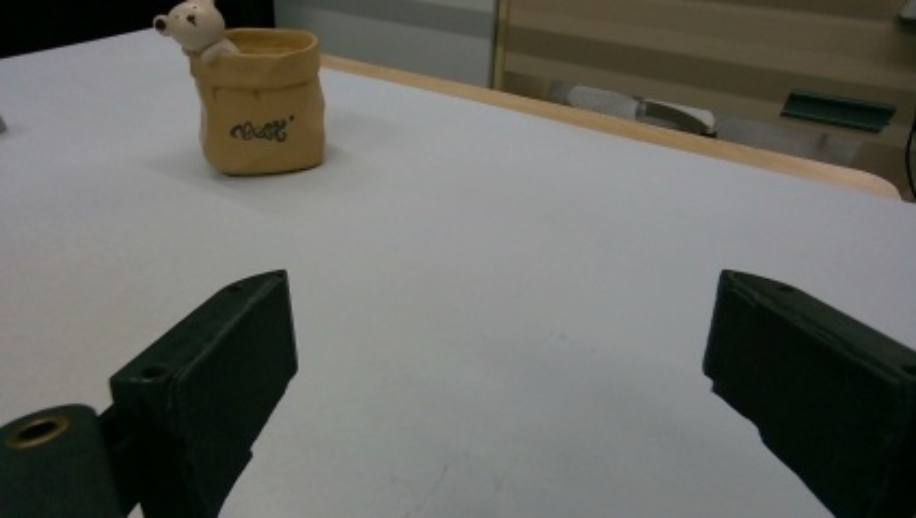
[request] Teleop here, how wide is the pouch-shaped holder at (258, 87) so I can set the jaws? Use inches.
[reply] 2.8 inches
[request] Please determine how far apart the pouch-shaped holder at (258, 87) and the bear at (193, 22) are. Use inches.
[reply] 1.7 inches
[request] From this vantage point, how far off is the pouch-shaped holder at (258, 87)? Use inches.
[reply] 10.7 inches
[request] What's the camera depth reading for the bear at (193, 22)? Use inches.
[reply] 9.7 inches
